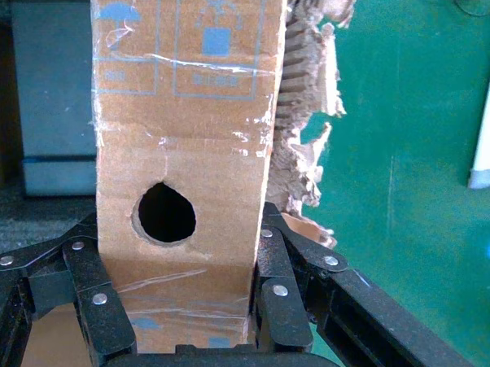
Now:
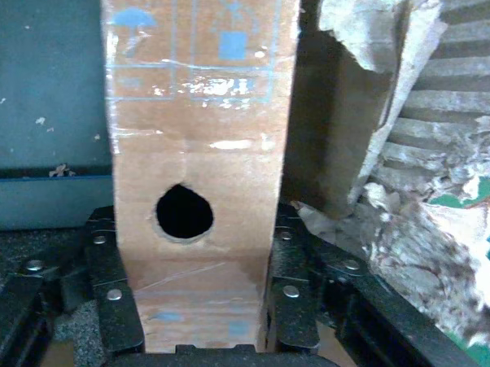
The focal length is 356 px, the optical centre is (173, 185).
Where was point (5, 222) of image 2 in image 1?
[64, 190]
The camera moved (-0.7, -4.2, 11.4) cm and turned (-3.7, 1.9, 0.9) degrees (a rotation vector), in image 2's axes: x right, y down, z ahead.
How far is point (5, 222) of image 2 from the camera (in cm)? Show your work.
In image 1: (64, 190)
Lens distortion: small
Corrected for the turn = (64, 190) rotated by (3.7, -1.9, -0.9) degrees = (51, 169)
Parallax in y = 169 - 222 = -53 px
Pixels from centre = 169 - 185 = -16 px
Depth = (focal length × move down - pixels from centre × move ahead) / parallax = (356 × (-4.2) - (-16) × 11.4) / (-53) = (-1495.2 - (-182.4)) / (-53) = -1312.8 / (-53) = 24.8 cm
